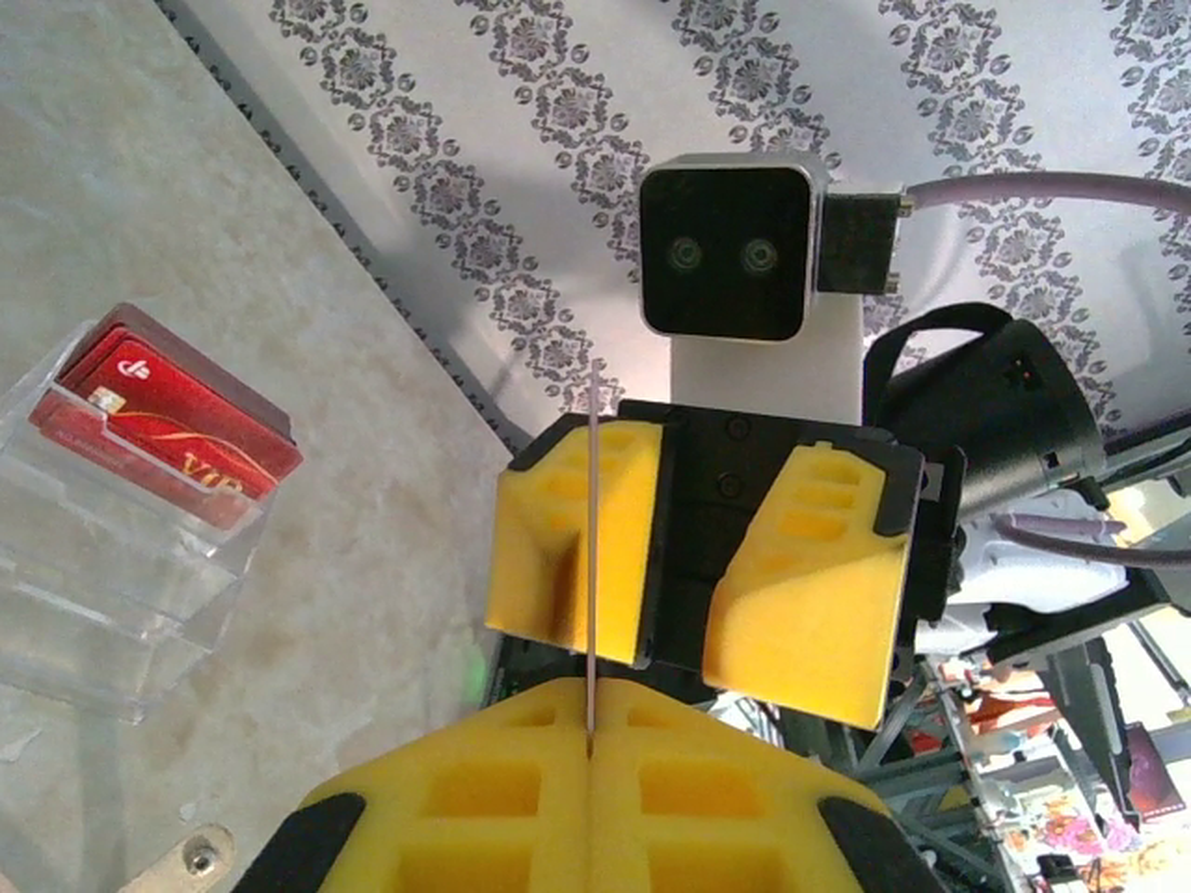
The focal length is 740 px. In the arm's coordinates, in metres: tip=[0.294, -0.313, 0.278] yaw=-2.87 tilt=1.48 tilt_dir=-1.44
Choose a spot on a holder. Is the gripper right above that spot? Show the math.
Holder: at (118, 581)
Where the gripper would land: left of the image
Error right in the image ≈ 0.009 m
Error up in the image ≈ 0.166 m
Image right, in the arm's axes = (cos(yaw), sin(yaw)) = (cos(-2.87), sin(-2.87)) = (-0.963, -0.268)
Image up, in the arm's axes = (-sin(yaw), cos(yaw)) = (0.268, -0.963)
Move = error right × image right + error up × image up = 0.009 × (-0.963, -0.268) + 0.166 × (0.268, -0.963) = (0.036, -0.162) m
Target = tip + move = (0.294, -0.313) + (0.036, -0.162) = (0.330, -0.475) m
Distance to move = √(0.036² + (-0.162)²) = 0.166 m
Lined up (within 0.02 m)? 0.166 ≥ 0.02, so no
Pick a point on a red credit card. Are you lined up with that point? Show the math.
Red credit card: at (142, 399)
Where the gripper would land: left of the image
Error right in the image ≈ -0.041 m (as if seen from straight overhead; perspective puts the point's pixel right of the landing spot)
Error up in the image ≈ 0.192 m
Image right, in the arm's axes = (cos(yaw), sin(yaw)) = (cos(-2.87), sin(-2.87)) = (-0.963, -0.268)
Image up, in the arm's axes = (-sin(yaw), cos(yaw)) = (0.268, -0.963)
Move = error right × image right + error up × image up = -0.041 × (-0.963, -0.268) + 0.192 × (0.268, -0.963) = (0.091, -0.174) m
Target = tip + move = (0.294, -0.313) + (0.091, -0.174) = (0.385, -0.487) m
Distance to move = √(0.091² + (-0.174)²) = 0.196 m
Lined up (within 0.02 m)? 0.196 ≥ 0.02, so no
